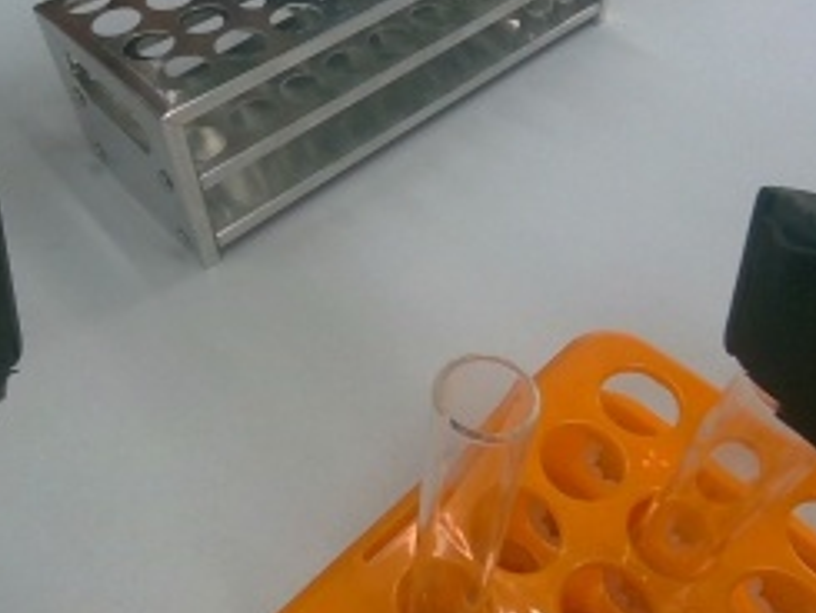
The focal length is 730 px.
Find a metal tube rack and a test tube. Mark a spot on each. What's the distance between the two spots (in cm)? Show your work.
Metal tube rack: pixel (258, 54), depth: about 24.3 cm
Test tube: pixel (484, 391), depth: about 10.9 cm
Offset across the image: about 9.3 cm
Depth offset = 24.3 - 10.9 = 13.4 cm
Straight-line distance = sqrt(offset across the image^2 + depth offset^2) = sqrt(9.3^2 + 13.4^2) = 16.3 cm
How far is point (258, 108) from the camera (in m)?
0.263
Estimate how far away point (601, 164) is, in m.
0.296
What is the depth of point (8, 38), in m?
0.410
